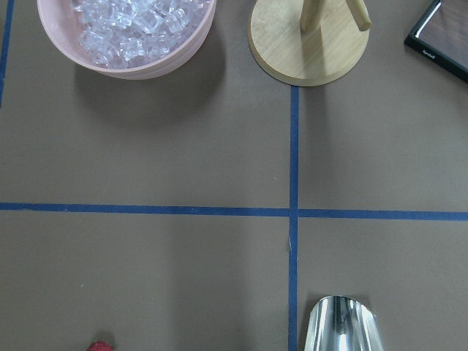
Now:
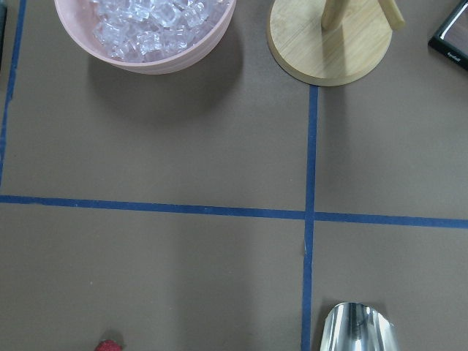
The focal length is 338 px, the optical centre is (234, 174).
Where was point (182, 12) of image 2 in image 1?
[164, 19]
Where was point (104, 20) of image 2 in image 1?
[88, 28]
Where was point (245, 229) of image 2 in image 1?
[231, 228]
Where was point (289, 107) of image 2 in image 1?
[272, 108]
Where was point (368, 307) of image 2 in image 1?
[351, 300]
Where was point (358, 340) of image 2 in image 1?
[343, 334]
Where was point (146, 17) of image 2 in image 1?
[129, 24]
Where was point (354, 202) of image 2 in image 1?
[336, 199]
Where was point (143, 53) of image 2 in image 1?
[127, 59]
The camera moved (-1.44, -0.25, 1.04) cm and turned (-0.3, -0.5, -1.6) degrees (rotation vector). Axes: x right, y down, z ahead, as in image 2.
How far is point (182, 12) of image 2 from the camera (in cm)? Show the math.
In image 1: (164, 19)
Lens distortion: small
With the camera's turn undone = (164, 19) rotated by (0.3, 0.5, 1.6) degrees = (171, 15)
Shift in x = 171 - 182 = -11 px
Pixels from centre = 171 - 234 = -63 px
Depth = (focal length · move right - pixels from centre · move ahead) / shift = (338 · (-1.44) - (-63) · 1.04) / (-11) = (-486.72 - (-65.52)) / (-11) = -421.2 / (-11) = 38.3 cm
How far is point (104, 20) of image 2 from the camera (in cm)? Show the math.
In image 1: (88, 28)
Lens distortion: small
With the camera's turn undone = (88, 28) rotated by (0.3, 0.5, 1.6) degrees = (95, 22)
Shift in x = 95 - 104 = -9 px, too small to triangulate
Depth ≈ 39.0 cm
